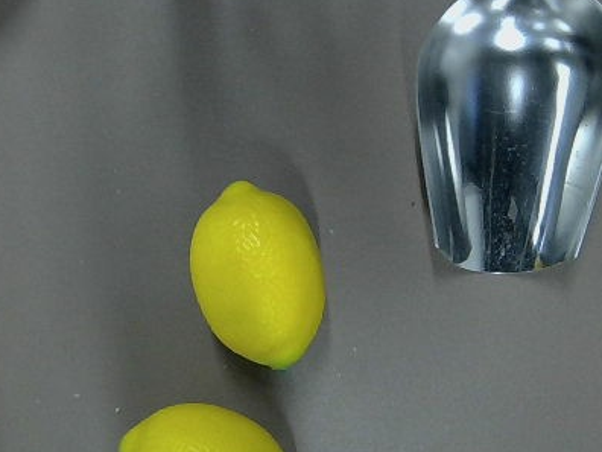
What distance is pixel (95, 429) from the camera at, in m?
approx. 0.39 m
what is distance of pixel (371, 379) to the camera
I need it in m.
approx. 0.38 m
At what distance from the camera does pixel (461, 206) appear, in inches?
approx. 14 in
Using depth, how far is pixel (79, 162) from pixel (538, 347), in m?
approx. 0.27 m
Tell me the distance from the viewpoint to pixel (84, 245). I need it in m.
approx. 0.39 m
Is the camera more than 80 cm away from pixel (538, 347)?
no
